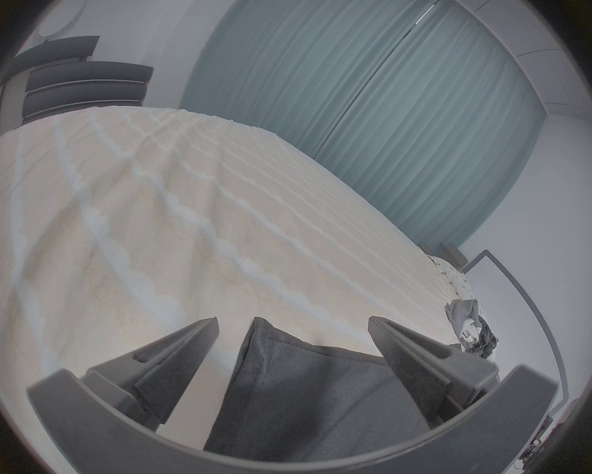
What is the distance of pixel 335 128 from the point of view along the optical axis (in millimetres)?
1221

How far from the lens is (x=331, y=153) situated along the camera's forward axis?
1314 mm

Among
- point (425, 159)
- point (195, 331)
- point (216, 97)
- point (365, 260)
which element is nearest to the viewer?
point (195, 331)

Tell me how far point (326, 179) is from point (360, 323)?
655 millimetres

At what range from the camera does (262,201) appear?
0.25 metres

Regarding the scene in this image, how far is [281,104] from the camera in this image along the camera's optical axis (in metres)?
1.23

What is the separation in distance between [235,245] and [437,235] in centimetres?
196.4

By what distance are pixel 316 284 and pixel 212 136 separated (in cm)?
42.2

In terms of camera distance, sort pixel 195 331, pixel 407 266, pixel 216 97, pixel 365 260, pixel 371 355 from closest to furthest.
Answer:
pixel 195 331 → pixel 371 355 → pixel 365 260 → pixel 407 266 → pixel 216 97

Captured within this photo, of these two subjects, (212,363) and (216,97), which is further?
(216,97)

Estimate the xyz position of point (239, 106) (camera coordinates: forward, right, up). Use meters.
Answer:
(1.323, -0.546, 1.290)

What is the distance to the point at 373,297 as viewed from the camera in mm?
232

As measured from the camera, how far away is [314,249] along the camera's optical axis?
0.766 ft

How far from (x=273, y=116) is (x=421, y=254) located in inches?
63.89

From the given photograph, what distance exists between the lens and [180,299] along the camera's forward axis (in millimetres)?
90

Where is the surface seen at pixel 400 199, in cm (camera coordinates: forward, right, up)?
(133.4, 94.2, 33.8)

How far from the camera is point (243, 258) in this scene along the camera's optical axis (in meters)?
0.15

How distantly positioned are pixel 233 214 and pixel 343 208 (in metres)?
0.40

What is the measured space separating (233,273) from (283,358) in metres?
0.08

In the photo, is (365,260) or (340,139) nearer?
(365,260)

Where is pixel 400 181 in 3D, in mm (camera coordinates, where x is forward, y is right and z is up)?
(1271, 914, 486)

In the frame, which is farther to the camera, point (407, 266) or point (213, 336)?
point (407, 266)

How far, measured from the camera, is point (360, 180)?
135.0cm
